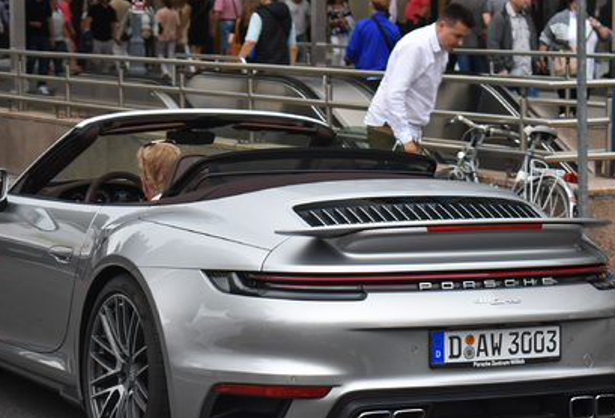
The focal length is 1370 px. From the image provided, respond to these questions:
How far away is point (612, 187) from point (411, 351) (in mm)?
5254

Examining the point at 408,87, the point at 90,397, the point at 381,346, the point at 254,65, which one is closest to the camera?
the point at 381,346

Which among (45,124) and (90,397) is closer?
(90,397)

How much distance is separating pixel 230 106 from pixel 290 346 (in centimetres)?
971

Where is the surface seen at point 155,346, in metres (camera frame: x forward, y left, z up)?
(4.77, 0.53, -0.48)

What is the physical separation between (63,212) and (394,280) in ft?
5.88

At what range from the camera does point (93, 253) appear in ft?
17.4

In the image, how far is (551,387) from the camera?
15.3ft

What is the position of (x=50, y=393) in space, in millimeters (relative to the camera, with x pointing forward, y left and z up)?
(6534, 1225, -878)

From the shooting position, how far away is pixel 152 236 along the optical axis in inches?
197

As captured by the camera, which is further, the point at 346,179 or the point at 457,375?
the point at 346,179

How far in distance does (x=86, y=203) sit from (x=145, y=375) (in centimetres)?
104

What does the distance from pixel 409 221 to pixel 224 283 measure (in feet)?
2.19

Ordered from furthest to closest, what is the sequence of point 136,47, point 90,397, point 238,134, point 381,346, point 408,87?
point 136,47
point 408,87
point 238,134
point 90,397
point 381,346

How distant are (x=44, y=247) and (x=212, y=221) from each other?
44.3 inches

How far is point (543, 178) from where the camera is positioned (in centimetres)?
988

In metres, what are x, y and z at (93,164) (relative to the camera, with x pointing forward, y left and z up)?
(14.54, 2.25, 0.47)

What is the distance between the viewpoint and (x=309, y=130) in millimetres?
6331

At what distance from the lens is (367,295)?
4506 millimetres

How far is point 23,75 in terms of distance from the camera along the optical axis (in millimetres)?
16968

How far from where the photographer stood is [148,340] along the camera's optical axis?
15.7ft

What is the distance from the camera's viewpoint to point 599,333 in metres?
4.81

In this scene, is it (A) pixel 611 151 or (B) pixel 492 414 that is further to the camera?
(A) pixel 611 151
